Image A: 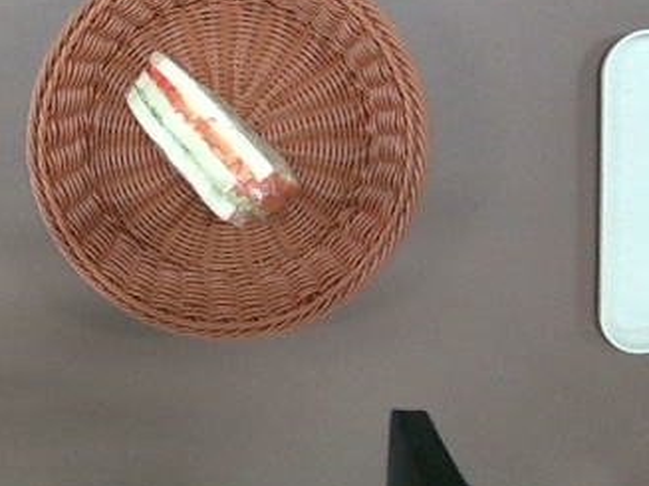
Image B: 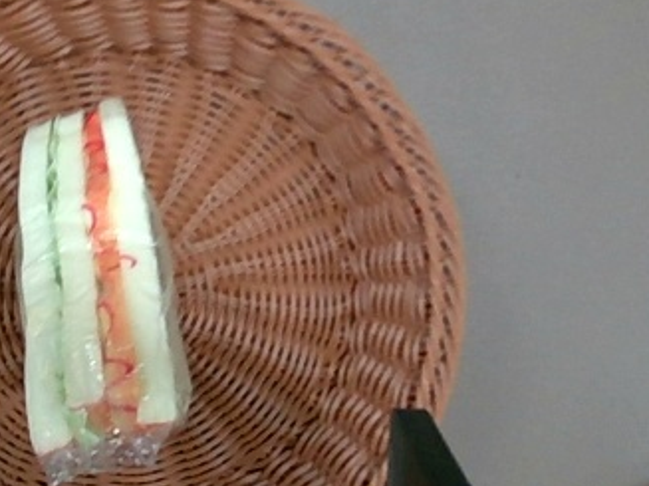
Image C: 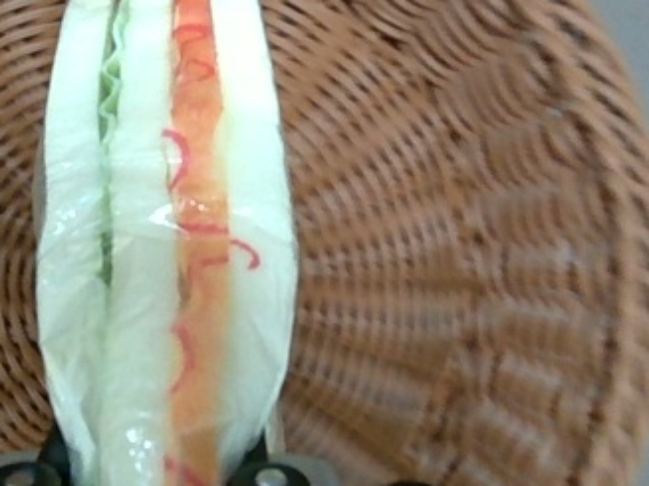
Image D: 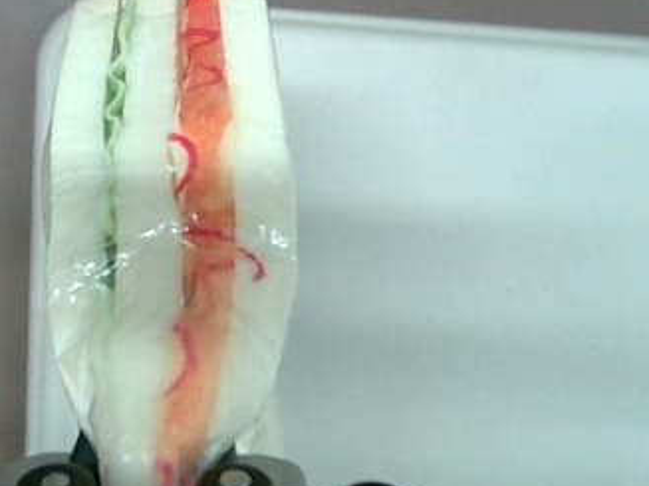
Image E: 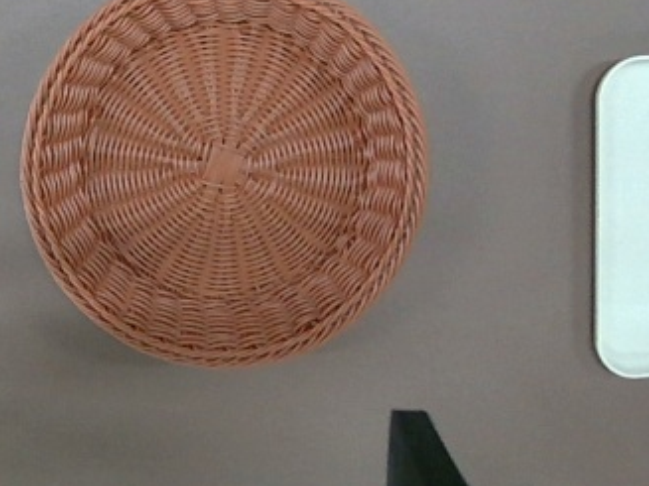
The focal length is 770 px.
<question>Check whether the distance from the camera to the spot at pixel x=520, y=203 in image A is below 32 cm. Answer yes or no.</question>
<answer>No</answer>
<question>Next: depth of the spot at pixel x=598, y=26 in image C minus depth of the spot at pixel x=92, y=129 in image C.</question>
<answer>5.4 cm</answer>
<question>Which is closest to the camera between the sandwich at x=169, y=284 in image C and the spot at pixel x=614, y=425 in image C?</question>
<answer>The sandwich at x=169, y=284 in image C</answer>
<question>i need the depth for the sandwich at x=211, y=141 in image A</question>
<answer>50.2 cm</answer>
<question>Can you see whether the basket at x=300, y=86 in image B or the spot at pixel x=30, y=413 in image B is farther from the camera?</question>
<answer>The basket at x=300, y=86 in image B</answer>
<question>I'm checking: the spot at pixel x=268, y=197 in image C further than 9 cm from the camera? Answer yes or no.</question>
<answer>Yes</answer>
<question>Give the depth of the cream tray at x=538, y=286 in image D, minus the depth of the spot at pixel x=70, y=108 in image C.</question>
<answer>24.6 cm</answer>
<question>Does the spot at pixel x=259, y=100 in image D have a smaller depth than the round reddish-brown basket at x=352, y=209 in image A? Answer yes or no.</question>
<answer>Yes</answer>
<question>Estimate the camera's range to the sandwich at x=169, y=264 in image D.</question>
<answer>14.1 cm</answer>
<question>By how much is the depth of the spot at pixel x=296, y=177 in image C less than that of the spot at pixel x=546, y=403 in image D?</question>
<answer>17.2 cm</answer>
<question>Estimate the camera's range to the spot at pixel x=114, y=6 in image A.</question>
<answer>52.6 cm</answer>
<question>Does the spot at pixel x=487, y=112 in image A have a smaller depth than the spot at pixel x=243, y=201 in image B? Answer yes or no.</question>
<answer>No</answer>
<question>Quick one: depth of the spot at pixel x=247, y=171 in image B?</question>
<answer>35.7 cm</answer>
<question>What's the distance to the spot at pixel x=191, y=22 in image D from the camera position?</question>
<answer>17.7 cm</answer>
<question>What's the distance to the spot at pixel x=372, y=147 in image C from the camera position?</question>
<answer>24.3 cm</answer>
